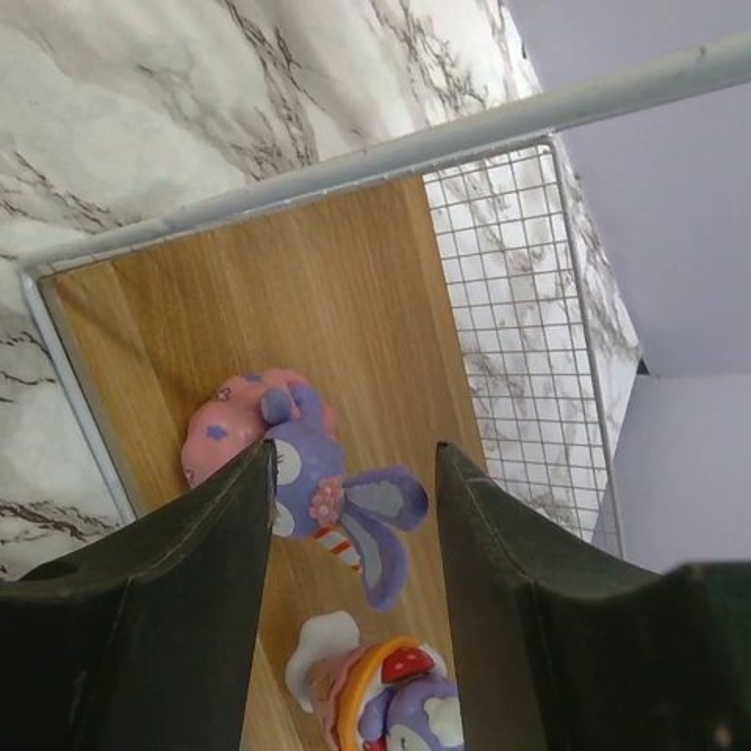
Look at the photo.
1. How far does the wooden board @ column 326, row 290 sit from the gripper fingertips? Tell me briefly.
The fingertips are 12.0 centimetres from the wooden board @ column 326, row 290.
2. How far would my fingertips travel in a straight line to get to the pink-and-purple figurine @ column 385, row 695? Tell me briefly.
It measures 10.5 centimetres.
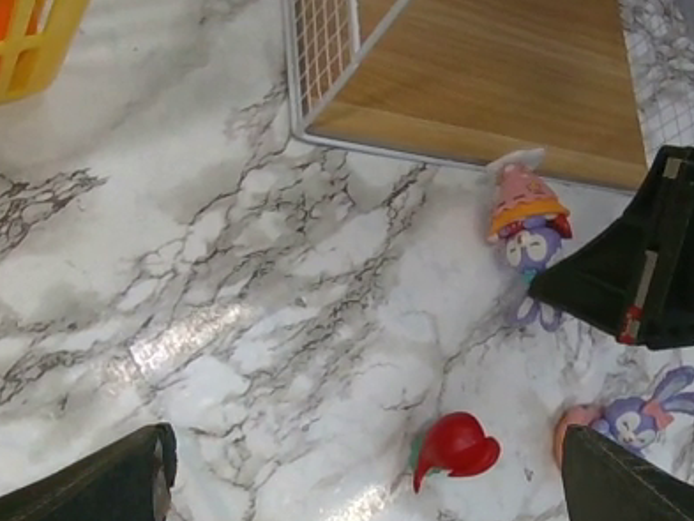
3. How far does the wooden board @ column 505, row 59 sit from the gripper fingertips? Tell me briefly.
The fingertips are 41.8 centimetres from the wooden board @ column 505, row 59.
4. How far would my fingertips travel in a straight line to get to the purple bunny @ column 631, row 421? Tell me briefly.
It measures 32.9 centimetres.
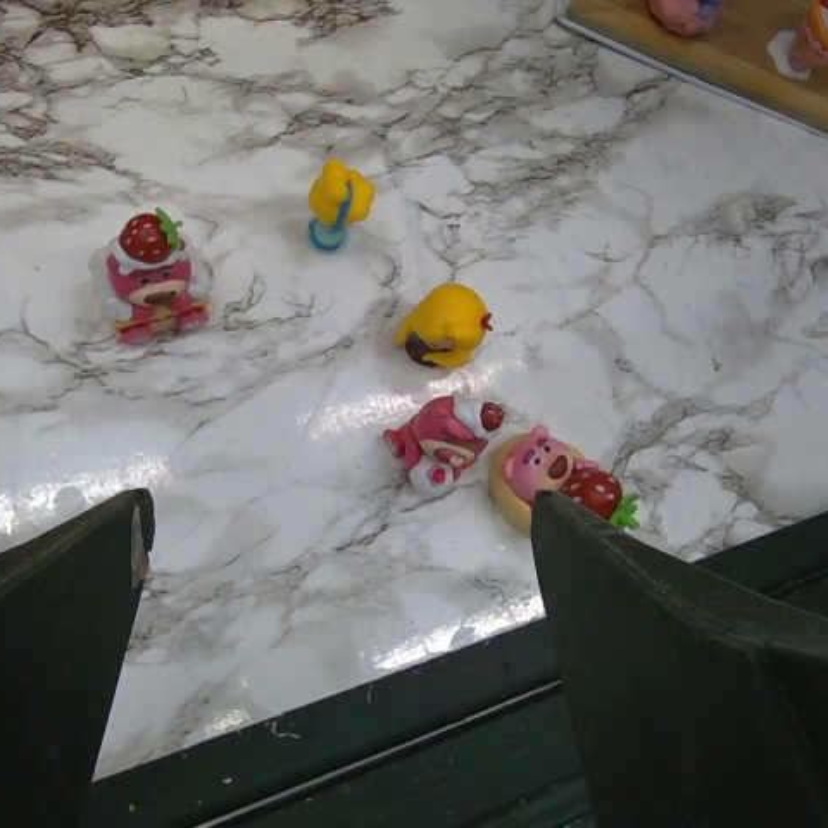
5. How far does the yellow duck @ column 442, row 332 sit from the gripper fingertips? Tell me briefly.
The fingertips are 19.6 centimetres from the yellow duck @ column 442, row 332.
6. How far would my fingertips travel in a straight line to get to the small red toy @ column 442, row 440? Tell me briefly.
It measures 17.7 centimetres.
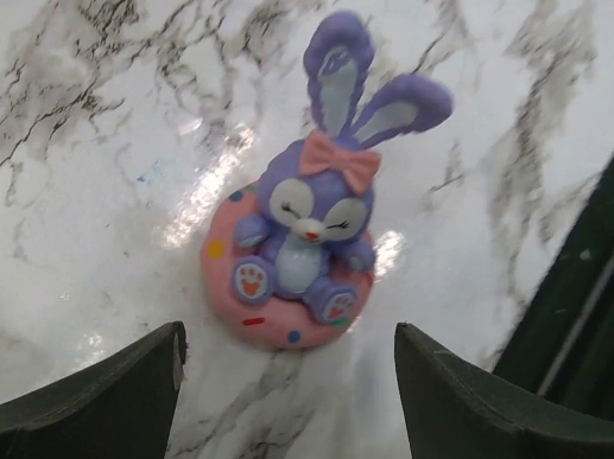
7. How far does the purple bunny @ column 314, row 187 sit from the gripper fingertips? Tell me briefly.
The fingertips are 4.8 centimetres from the purple bunny @ column 314, row 187.
